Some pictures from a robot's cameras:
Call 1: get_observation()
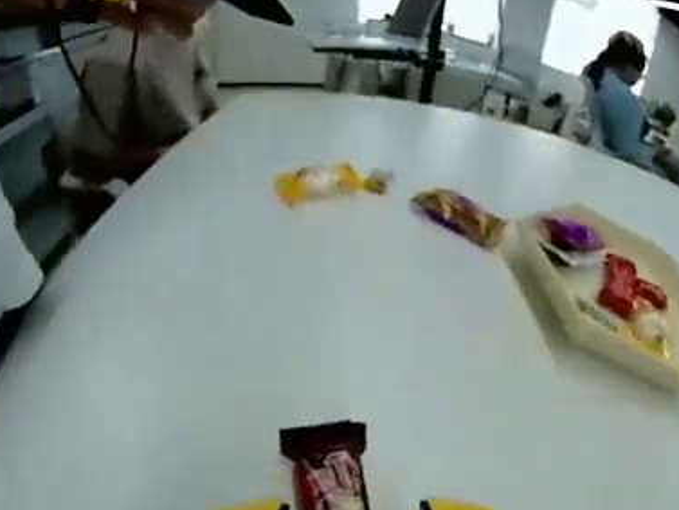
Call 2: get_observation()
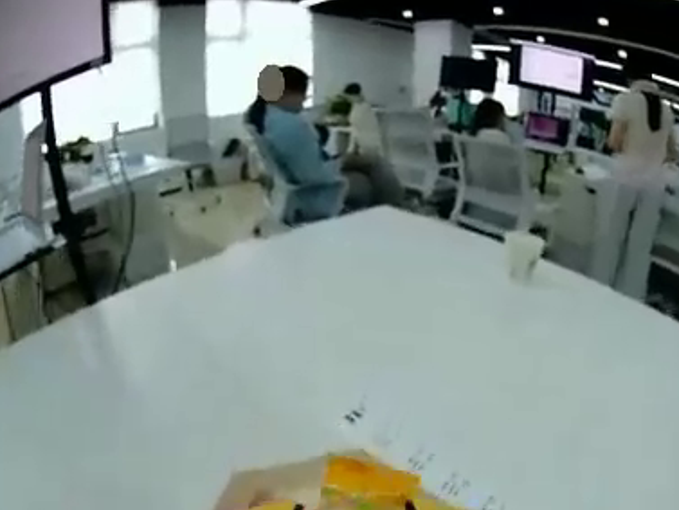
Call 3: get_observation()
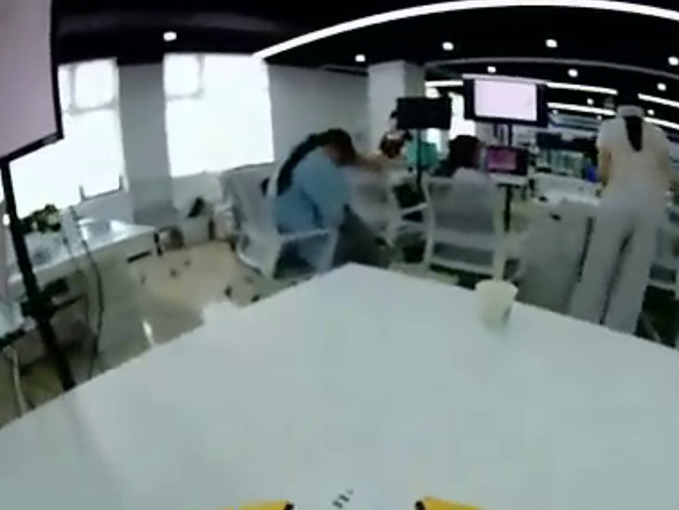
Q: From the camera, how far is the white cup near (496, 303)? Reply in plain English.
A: Its depth is about 62.4 centimetres.
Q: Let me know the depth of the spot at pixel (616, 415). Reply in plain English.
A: Depth: 38.5 centimetres.
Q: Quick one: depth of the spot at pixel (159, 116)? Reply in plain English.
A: I'd say 424.0 centimetres.
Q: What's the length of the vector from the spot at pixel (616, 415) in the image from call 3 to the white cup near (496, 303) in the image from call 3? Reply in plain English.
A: It's about 28.9 centimetres.
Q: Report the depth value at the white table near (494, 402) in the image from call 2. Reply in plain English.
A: The depth is 37.1 centimetres.
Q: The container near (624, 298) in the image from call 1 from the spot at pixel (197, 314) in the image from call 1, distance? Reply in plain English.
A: approx 30.8 centimetres
